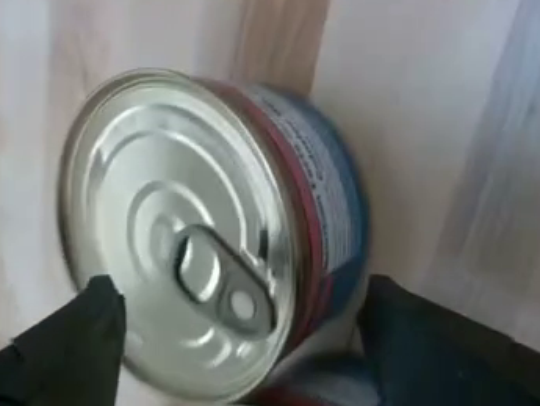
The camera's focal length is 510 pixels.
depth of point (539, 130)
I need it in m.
0.116 metres
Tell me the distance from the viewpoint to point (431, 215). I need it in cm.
13.1 centimetres
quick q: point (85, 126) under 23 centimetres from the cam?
yes
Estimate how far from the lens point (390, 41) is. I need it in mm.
130 millimetres
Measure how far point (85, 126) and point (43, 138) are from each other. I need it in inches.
4.5 inches
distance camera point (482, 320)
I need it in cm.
12.8 centimetres
